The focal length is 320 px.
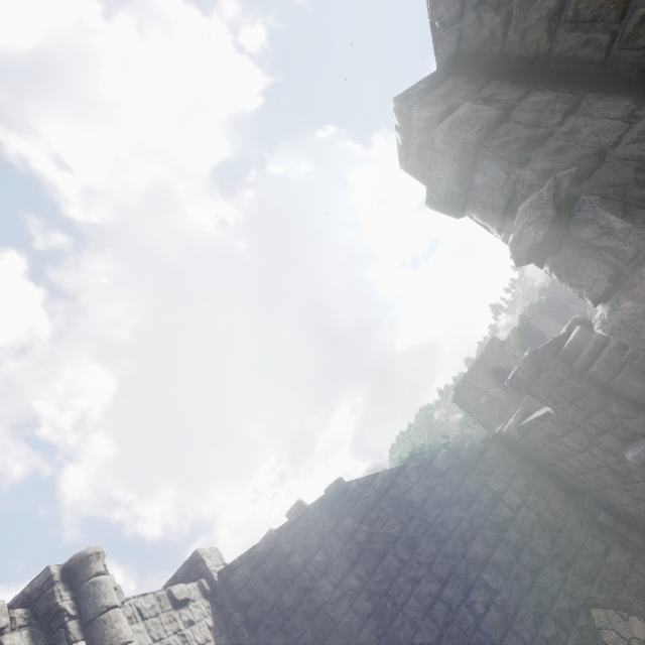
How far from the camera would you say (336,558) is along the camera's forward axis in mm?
8945

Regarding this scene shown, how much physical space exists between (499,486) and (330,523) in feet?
16.3

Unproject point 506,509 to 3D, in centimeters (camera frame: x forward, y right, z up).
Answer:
(882, 503, -511)

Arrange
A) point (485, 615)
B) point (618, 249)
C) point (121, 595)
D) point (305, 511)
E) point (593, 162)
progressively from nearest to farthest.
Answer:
point (618, 249), point (593, 162), point (121, 595), point (485, 615), point (305, 511)

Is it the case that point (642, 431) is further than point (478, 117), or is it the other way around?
point (642, 431)

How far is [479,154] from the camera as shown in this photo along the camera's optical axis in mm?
2926

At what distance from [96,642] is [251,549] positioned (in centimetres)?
505

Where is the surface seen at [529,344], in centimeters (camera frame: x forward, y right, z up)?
(7462, 4792, -501)

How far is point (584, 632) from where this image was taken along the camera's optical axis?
7266mm

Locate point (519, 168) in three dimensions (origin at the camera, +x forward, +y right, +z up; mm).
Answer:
(2619, 1600, 1248)

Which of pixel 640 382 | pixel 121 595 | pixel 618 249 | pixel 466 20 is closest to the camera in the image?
pixel 618 249

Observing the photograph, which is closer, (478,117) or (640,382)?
(478,117)

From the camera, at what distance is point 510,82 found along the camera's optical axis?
3.41 metres

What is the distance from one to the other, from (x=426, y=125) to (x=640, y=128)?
174cm

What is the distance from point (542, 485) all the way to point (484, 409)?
1984cm

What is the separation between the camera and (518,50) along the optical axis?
328 centimetres

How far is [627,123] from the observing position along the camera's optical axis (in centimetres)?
266

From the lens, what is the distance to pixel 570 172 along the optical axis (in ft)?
7.76

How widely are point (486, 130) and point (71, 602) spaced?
875 centimetres

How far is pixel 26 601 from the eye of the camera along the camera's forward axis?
205 inches

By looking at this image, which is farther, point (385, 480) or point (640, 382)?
point (385, 480)

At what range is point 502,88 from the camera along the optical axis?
3375 millimetres

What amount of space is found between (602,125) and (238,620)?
11.9m
